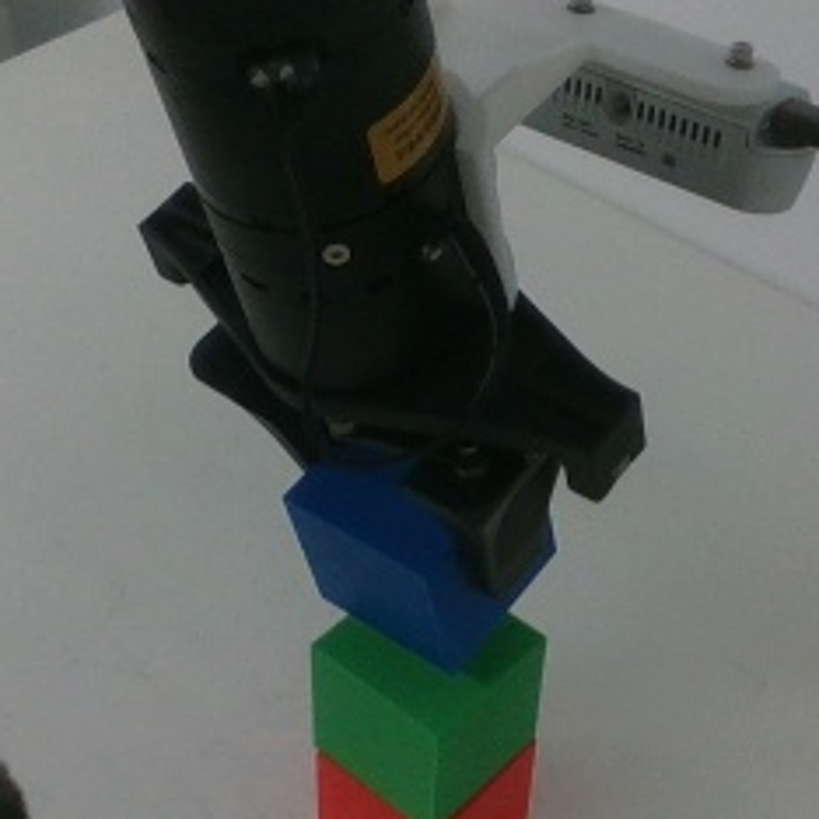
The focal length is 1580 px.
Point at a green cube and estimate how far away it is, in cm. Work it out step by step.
Location: (418, 729)
Endpoints: (316, 724), (533, 724)
Apparent size = 533 - 316 = 217 px
Real size ≈ 6.6 cm
Distance from the camera = focal length * real size / apparent size = 1580 * 6.6 / 217 = 48.1 cm
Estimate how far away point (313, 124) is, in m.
0.277
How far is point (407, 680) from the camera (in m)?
0.450
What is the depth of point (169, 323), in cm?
71.9
